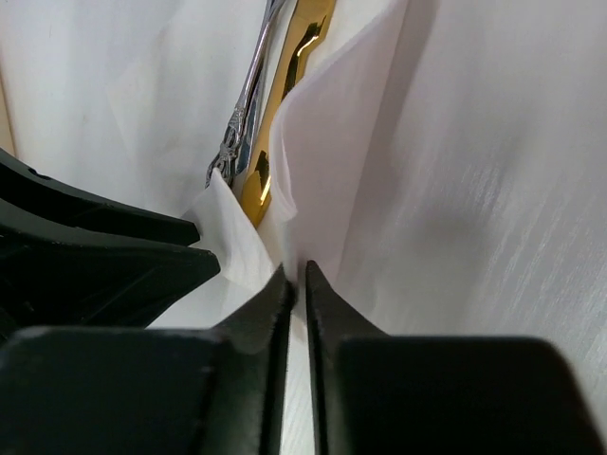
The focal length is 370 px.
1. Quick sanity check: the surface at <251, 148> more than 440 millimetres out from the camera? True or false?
false
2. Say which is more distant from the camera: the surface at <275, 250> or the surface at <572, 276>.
the surface at <275, 250>
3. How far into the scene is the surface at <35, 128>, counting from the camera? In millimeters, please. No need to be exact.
around 318 millimetres
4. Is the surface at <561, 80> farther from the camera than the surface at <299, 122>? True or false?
false
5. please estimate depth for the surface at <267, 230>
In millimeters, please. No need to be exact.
around 189 millimetres
